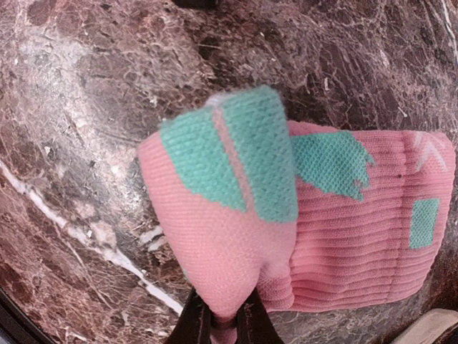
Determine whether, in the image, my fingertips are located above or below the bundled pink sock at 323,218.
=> In the image, the fingertips are below the bundled pink sock at 323,218.
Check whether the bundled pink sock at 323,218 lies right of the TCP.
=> Yes.
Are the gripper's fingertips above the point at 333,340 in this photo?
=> Yes.
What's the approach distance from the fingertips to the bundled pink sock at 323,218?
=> Something like 6 millimetres.
